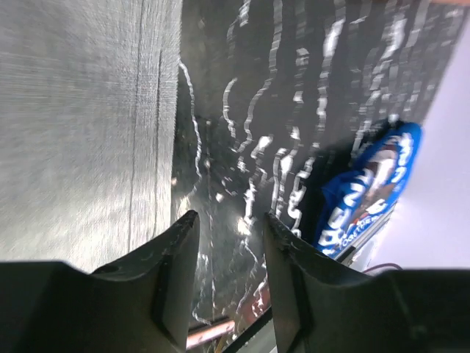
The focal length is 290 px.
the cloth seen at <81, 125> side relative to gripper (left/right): left
